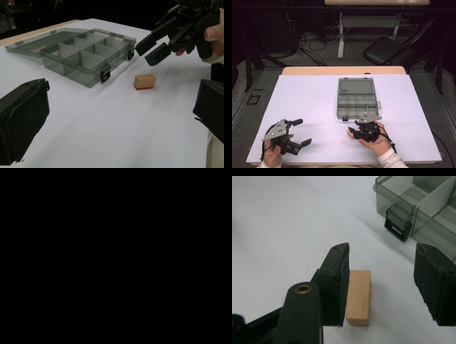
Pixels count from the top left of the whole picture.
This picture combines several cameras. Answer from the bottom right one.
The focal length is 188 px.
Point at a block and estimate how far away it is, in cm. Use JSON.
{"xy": [359, 296], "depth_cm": 13.0}
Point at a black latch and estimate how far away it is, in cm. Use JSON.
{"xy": [397, 228], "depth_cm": 17.9}
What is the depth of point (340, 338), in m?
0.138
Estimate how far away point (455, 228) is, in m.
0.188
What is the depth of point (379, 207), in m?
0.193
